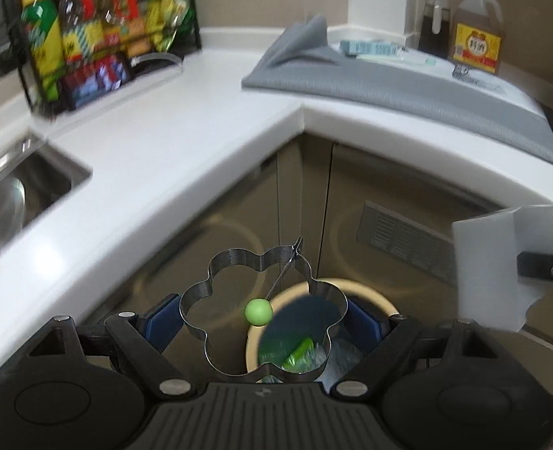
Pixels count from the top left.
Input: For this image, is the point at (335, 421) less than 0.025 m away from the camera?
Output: no
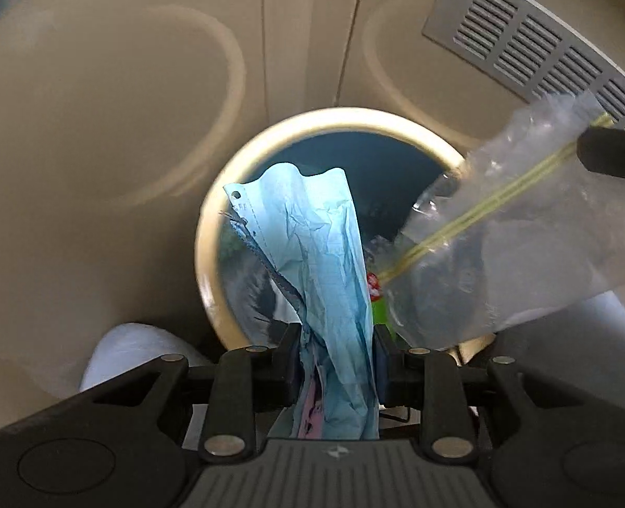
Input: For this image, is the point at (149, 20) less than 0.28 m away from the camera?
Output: yes
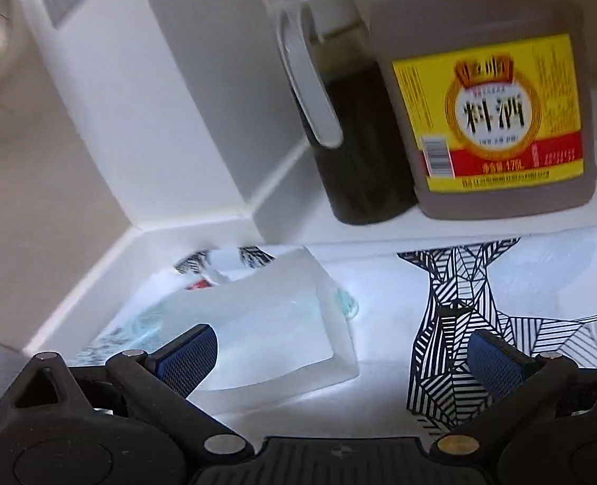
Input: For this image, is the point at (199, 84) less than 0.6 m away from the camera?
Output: yes
